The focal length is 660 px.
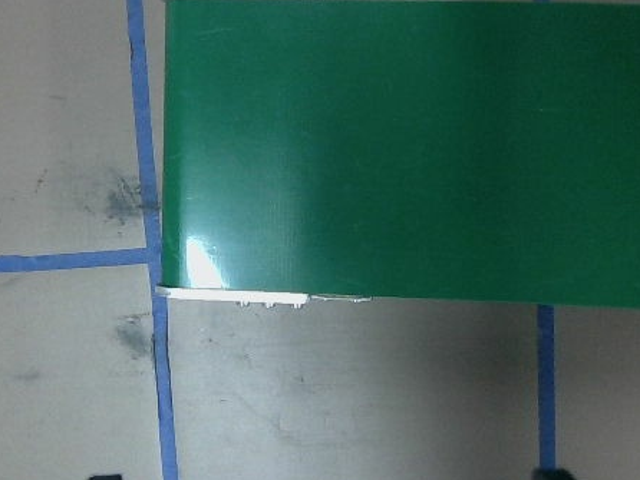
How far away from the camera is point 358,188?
34.6cm

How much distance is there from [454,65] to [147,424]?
291mm

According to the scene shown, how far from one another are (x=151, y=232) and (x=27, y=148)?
0.10 metres

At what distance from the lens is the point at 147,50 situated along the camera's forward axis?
1.338ft

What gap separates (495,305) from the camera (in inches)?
16.58

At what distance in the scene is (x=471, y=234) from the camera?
0.35 meters

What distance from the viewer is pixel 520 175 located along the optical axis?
34.6cm

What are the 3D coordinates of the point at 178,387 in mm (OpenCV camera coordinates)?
(-92, 96, 427)

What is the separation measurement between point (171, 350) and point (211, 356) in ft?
0.09

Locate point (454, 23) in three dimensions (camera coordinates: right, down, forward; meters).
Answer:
(0.067, -0.109, 0.340)

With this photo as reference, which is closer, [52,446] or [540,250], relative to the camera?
[540,250]

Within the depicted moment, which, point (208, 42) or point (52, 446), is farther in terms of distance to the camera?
point (52, 446)

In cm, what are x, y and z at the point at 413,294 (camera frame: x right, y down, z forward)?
(4.8, 2.8, 34.6)

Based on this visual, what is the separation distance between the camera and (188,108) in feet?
1.12

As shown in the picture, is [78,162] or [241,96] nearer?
[241,96]

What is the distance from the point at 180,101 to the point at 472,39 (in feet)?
0.50

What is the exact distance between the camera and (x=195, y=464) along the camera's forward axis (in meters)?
0.43

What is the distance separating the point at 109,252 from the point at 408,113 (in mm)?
208

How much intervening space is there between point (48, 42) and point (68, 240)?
0.411 ft

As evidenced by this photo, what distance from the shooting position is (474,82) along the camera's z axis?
344mm

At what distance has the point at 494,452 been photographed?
43.0cm
